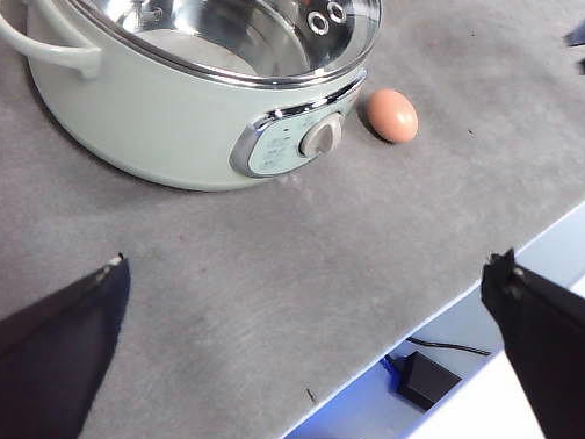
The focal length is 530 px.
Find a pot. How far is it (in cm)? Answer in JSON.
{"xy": [161, 86], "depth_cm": 29.7}
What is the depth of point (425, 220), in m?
0.480
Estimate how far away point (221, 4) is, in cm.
47.1
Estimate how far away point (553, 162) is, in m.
0.601
